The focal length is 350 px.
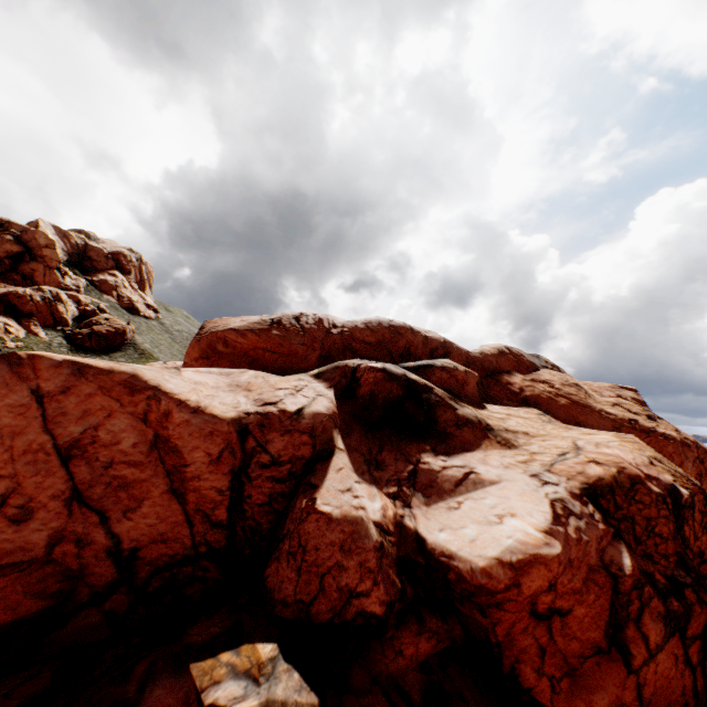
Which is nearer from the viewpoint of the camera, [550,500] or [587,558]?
[587,558]

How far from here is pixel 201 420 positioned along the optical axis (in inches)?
624

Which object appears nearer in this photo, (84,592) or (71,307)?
(84,592)

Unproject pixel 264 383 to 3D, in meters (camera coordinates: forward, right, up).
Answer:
(20.36, -5.12, -1.75)

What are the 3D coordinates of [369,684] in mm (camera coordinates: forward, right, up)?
(10531, 477, -9857)

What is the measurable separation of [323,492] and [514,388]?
20802 mm

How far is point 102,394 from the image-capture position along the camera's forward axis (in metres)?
15.9

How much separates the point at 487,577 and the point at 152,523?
1336cm

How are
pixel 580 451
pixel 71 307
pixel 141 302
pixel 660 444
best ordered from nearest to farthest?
pixel 580 451
pixel 660 444
pixel 71 307
pixel 141 302

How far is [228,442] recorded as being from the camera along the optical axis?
16.2m

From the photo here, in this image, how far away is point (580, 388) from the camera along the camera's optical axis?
30984 mm

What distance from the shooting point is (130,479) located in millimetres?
15094

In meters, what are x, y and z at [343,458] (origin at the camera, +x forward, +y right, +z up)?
(16.53, -0.49, -4.93)

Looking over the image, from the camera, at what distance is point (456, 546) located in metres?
12.9

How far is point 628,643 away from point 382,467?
10389mm

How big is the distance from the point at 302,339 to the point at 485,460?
50.6 ft

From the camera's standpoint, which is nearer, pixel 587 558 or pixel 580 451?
pixel 587 558

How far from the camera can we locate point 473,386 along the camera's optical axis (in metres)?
26.4

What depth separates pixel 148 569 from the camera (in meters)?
14.8

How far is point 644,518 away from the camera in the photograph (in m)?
14.6

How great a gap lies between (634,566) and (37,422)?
2393cm

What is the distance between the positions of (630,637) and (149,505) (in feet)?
61.6

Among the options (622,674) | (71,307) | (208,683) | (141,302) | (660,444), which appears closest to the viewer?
(208,683)
